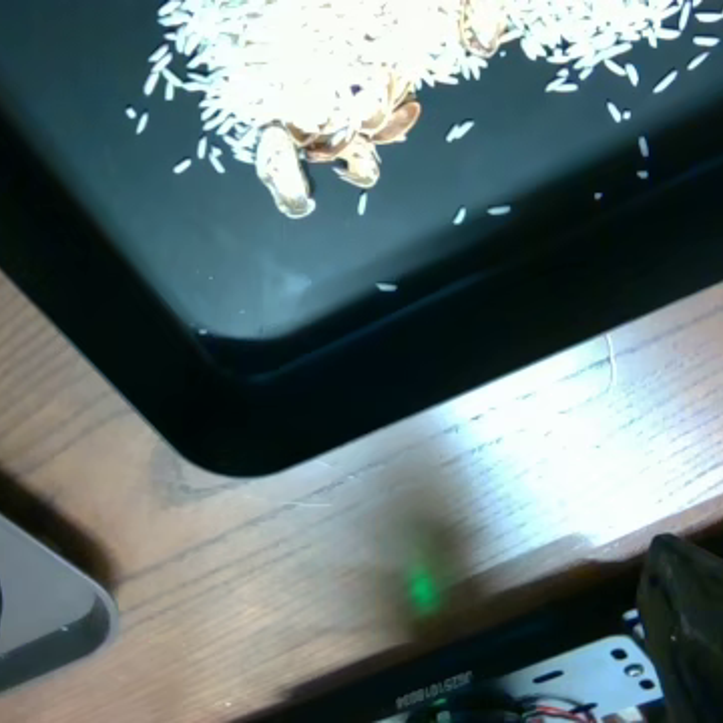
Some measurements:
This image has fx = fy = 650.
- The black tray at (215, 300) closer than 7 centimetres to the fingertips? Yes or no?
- No.
